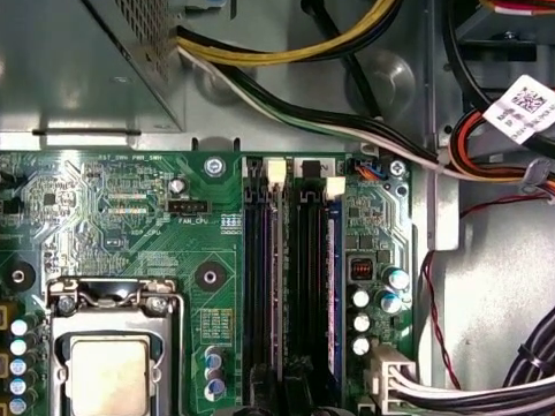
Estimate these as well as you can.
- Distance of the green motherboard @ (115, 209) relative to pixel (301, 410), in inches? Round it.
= 4
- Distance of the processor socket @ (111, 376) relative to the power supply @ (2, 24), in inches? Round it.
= 5
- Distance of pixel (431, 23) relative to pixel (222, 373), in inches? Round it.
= 7
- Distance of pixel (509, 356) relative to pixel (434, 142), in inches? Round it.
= 4
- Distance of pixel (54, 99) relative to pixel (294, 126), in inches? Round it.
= 3
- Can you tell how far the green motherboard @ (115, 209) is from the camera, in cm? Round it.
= 18
